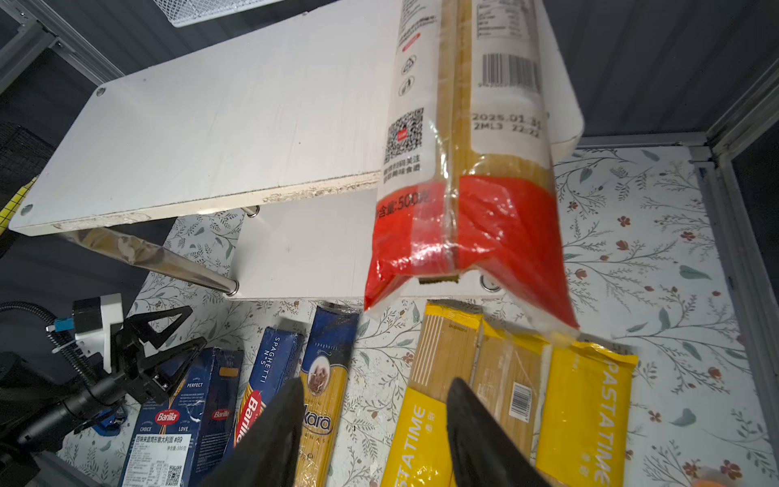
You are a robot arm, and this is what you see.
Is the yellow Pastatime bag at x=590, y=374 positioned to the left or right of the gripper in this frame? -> right
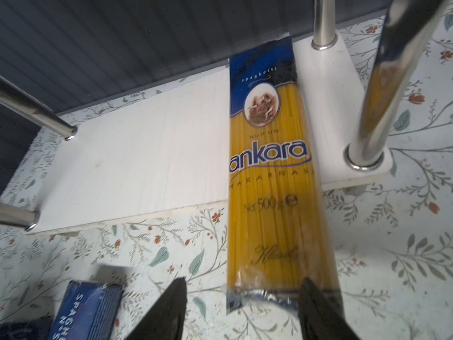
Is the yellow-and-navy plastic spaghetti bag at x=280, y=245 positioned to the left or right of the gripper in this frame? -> right
